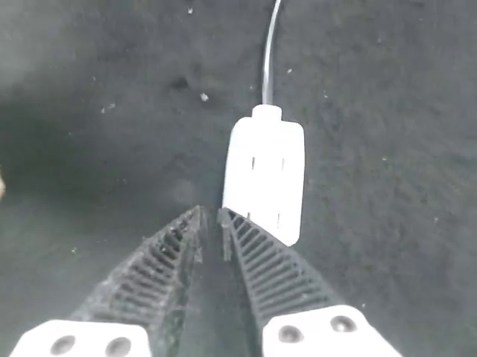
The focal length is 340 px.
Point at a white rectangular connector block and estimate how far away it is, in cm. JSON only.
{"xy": [265, 156], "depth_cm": 14.7}
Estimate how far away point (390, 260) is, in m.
0.155
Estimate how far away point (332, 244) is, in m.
0.153
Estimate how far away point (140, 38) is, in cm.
15.0
